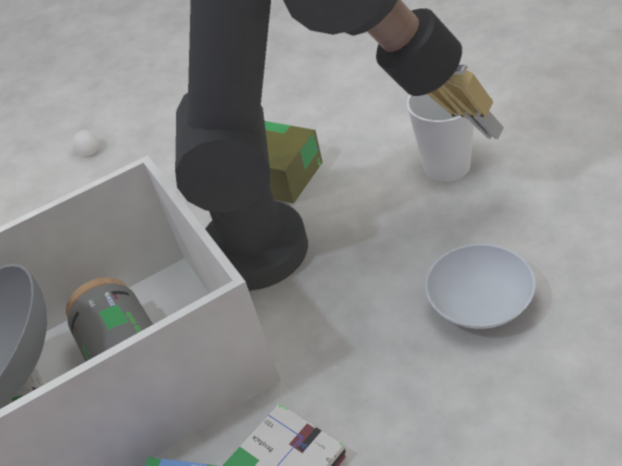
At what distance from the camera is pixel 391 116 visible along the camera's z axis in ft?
4.003

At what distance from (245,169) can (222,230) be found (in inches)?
4.82

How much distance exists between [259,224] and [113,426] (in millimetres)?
298

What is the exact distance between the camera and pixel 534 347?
883mm

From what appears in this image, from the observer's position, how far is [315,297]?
993 millimetres

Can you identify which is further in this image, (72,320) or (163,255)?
(163,255)

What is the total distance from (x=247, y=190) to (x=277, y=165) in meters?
0.181

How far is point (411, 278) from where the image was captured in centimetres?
98.5

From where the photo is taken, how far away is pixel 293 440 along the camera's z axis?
0.829 metres

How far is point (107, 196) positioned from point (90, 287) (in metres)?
0.108

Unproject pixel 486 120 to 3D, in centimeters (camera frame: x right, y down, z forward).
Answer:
(20.6, -13.2, 94.4)

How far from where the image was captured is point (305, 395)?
0.894 m

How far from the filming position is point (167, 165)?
123.3 centimetres

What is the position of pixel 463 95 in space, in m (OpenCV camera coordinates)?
(0.174, -0.157, 0.918)

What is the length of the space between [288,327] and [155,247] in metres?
0.211

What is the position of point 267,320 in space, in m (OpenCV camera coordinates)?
(-0.053, 0.106, 0.981)

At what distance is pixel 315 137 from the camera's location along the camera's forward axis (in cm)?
113.4

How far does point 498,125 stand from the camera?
959 millimetres

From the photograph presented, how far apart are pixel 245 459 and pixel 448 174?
0.477 meters
